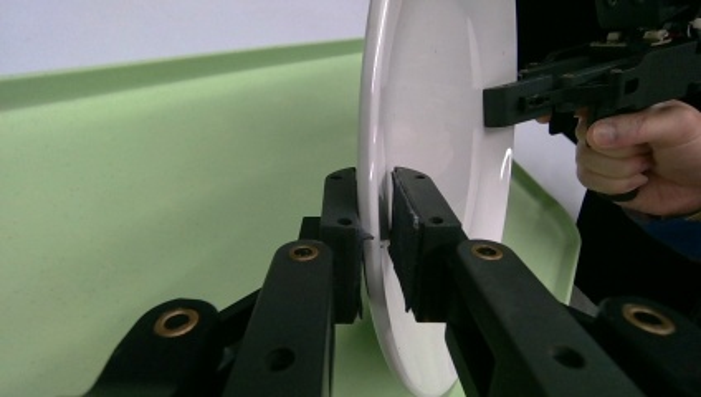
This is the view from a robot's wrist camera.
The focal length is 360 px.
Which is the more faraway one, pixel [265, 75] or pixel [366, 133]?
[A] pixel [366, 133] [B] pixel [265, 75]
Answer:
[B]
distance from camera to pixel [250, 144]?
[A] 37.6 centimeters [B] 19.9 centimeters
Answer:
[B]
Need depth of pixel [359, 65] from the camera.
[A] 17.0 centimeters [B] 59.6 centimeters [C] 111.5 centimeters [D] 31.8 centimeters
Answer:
[D]
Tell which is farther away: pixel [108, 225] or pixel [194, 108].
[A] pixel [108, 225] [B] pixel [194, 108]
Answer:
[B]
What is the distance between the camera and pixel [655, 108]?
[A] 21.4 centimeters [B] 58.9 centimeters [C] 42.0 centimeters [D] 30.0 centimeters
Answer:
[A]
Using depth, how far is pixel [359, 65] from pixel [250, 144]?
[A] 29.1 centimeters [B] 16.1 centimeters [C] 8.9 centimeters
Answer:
[B]
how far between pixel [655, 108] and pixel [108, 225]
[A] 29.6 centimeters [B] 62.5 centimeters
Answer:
[A]
